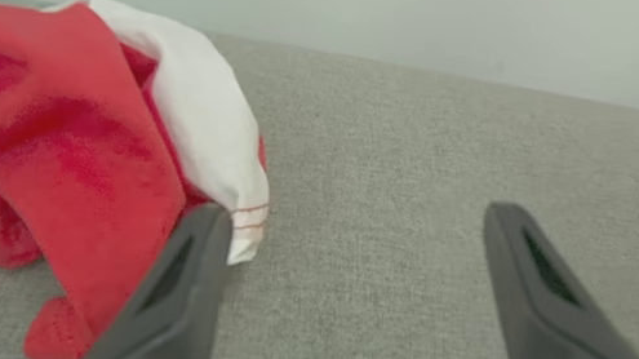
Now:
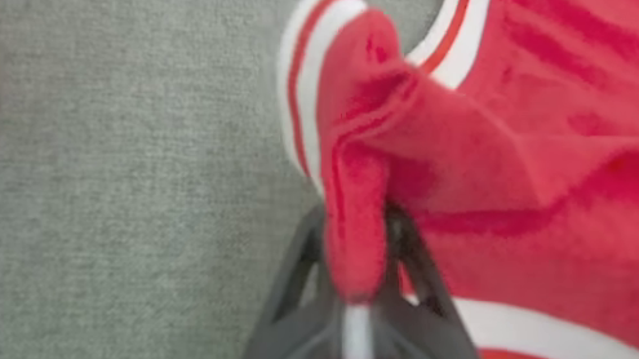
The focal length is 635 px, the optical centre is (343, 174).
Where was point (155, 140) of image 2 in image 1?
[351, 269]
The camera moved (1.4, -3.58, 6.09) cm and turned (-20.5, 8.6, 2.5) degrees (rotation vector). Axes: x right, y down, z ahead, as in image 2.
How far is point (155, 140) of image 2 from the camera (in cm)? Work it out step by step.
In image 1: (351, 269)
Lens distortion: small
Corrected for the turn = (351, 269) rotated by (20.5, -8.6, -2.5) degrees = (253, 40)
Parallax in y = 40 - 140 = -100 px
Pixels from centre = 40 - 174 = -134 px
Depth = (focal length × move down - pixels from centre × move ahead) / parallax = (635 × (-3.58) - (-134) × 6.09) / (-100) = (-2273.3 - (-816.06)) / (-100) = -1457.24 / (-100) = 14.6 cm
